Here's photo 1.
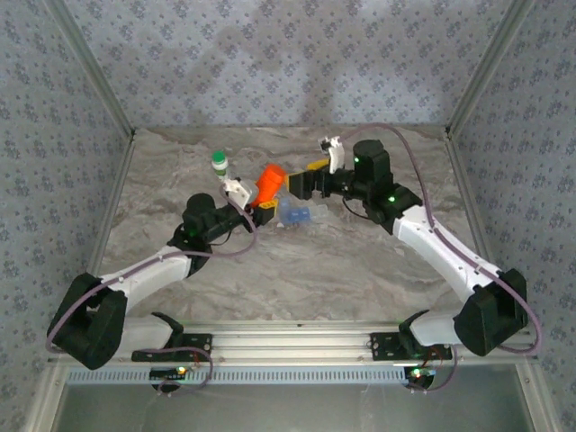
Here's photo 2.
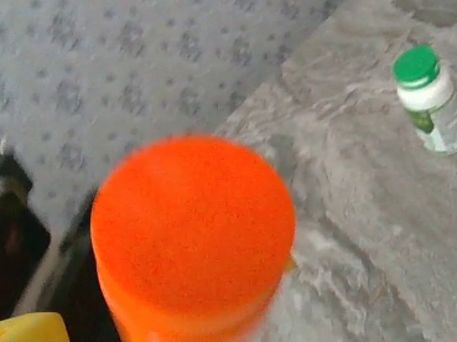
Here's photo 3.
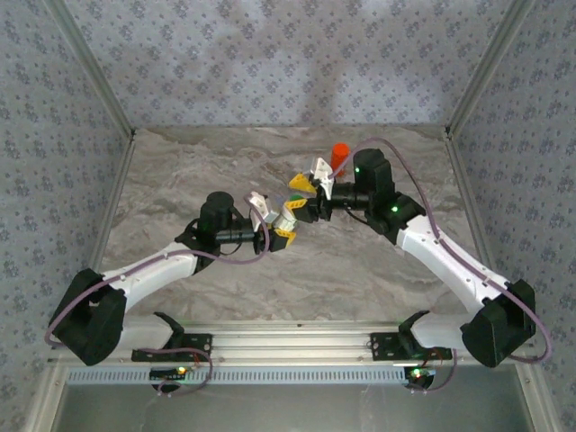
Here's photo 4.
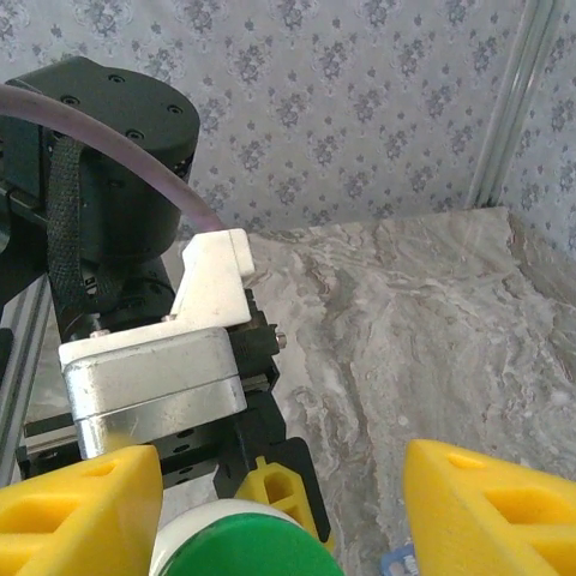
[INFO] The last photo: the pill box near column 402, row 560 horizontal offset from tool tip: Right 9.2 cm.
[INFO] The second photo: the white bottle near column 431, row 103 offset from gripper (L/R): Right 11.8 cm.
